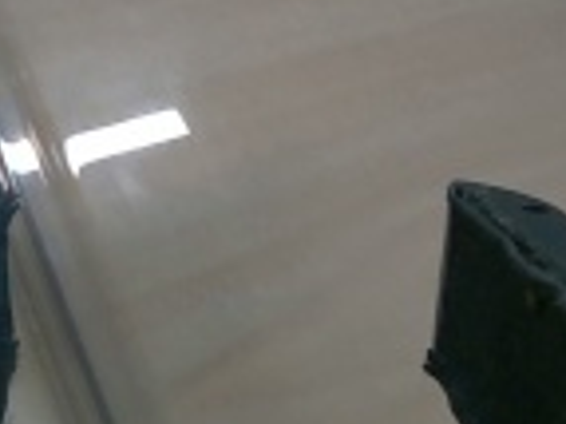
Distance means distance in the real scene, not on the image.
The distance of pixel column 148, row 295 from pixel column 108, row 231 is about 0.4 inches.
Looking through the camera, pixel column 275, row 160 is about 5.2 inches away.
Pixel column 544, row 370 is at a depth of 3.2 inches.
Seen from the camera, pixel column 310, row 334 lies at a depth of 4.8 inches.
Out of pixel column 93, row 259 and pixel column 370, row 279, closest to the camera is pixel column 93, row 259.
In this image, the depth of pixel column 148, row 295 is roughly 4.2 inches.
